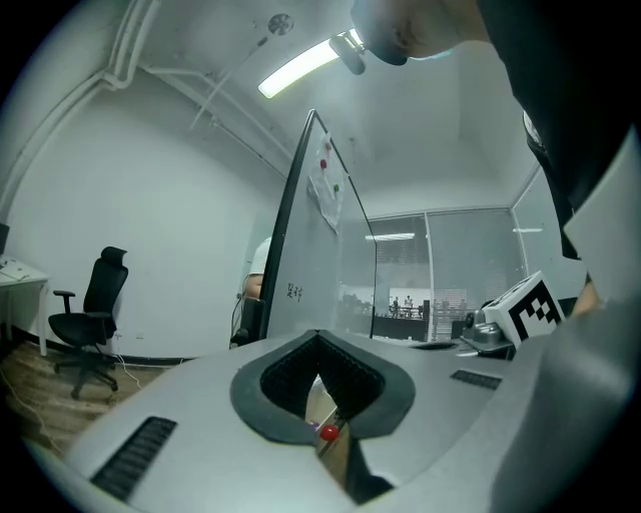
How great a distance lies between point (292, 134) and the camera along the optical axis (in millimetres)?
2018

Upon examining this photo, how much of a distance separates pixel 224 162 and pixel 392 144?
2538mm

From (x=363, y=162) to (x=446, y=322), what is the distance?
9.008 feet

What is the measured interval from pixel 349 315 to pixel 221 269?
5.577ft

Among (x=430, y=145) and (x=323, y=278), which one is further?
(x=430, y=145)

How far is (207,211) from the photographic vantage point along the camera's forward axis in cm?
153.6

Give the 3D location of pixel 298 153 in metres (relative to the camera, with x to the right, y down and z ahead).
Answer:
(-0.044, -0.240, 0.308)

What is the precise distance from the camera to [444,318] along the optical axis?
138.8 cm

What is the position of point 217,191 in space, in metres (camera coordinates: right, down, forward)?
(-1.278, -0.838, 1.637)

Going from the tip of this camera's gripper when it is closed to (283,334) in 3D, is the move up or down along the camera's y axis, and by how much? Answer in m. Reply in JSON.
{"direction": "down", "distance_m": 0.088}

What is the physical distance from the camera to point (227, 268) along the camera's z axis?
1.749m

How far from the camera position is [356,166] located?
2471mm

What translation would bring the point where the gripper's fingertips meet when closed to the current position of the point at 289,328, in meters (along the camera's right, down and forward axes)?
(-0.062, 0.083, 0.162)

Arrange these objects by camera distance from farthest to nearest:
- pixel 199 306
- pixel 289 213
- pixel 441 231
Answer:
1. pixel 441 231
2. pixel 199 306
3. pixel 289 213

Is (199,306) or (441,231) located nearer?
(199,306)

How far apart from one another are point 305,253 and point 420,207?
7.138 ft

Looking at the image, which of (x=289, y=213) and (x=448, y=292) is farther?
(x=448, y=292)

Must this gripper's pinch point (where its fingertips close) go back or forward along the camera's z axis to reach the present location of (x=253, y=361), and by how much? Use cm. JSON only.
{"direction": "back", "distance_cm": 4.5}

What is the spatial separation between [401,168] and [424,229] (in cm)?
114.1

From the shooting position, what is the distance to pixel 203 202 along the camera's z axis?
1.490 m

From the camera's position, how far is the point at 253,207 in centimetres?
212.7

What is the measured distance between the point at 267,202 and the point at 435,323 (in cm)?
292.7

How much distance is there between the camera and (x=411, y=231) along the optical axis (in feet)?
5.985

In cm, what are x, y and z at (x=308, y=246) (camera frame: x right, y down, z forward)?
(-2.0, -2.3, 33.6)

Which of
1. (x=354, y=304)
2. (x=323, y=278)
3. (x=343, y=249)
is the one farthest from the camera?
(x=354, y=304)

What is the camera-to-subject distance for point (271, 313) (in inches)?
9.21

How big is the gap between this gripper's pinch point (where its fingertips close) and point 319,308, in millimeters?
283
